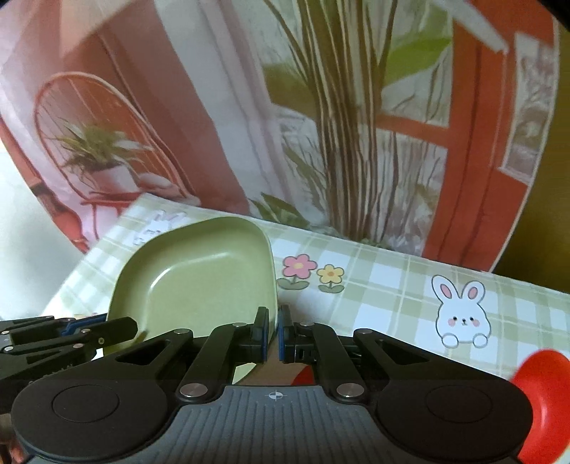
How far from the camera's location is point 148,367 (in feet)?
0.204

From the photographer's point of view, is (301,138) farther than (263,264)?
Yes

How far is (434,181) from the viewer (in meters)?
0.248

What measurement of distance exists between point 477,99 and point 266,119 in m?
0.233

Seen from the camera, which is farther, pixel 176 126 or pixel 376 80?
pixel 176 126

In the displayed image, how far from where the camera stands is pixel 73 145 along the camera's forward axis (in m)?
0.440

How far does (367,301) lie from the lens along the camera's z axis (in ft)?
0.910

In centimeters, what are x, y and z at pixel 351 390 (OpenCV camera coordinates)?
(1.9, 3.3, 5.5)

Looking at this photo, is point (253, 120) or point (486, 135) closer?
point (486, 135)

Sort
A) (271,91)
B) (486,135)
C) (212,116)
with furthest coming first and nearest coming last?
(212,116) → (271,91) → (486,135)

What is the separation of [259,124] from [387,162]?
0.517ft

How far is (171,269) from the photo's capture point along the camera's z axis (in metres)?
0.222

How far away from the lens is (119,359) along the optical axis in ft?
0.213

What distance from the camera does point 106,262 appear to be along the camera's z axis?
1.322 ft

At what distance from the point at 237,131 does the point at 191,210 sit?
186 mm

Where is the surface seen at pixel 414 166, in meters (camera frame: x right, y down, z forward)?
(0.153, -0.088, 0.250)

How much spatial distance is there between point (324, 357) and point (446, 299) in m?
0.259

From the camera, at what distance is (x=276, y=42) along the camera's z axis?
203mm

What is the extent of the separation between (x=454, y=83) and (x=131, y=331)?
1.117 ft

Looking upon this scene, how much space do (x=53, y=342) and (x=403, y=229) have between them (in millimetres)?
385

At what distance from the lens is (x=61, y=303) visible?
0.360 meters

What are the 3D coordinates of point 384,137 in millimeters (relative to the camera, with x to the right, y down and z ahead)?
(116, -115, 243)

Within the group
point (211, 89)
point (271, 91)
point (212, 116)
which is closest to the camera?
point (271, 91)
